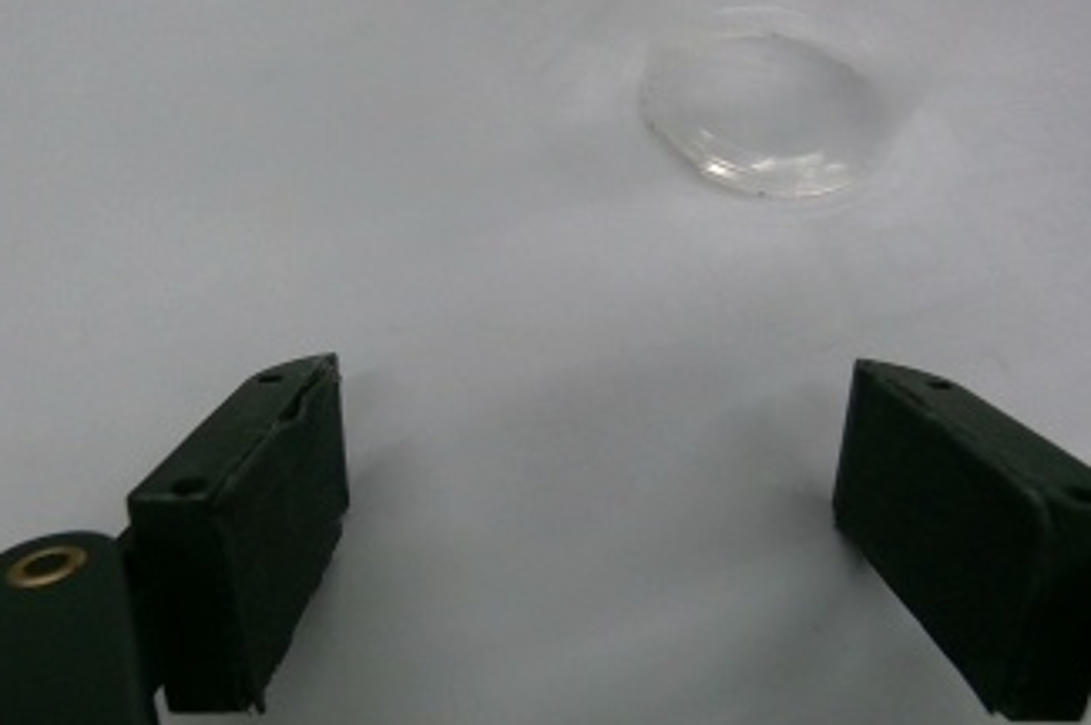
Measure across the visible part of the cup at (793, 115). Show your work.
Actual size ≈ 4.8 cm
Edge pixels: (642, 115), (881, 115)
Apparent size = 881 - 642 = 239 px
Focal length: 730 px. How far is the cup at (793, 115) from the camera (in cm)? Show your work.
Depth = focal length × actual size / apparent size = 730 × 4.8 / 239 = 14.7 cm
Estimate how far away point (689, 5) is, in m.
0.163
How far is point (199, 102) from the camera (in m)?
0.148
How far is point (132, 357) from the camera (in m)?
0.118
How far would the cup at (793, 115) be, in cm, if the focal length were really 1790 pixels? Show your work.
Depth = focal length × actual size / apparent size = 1790 × 4.8 / 239 = 35.9 cm
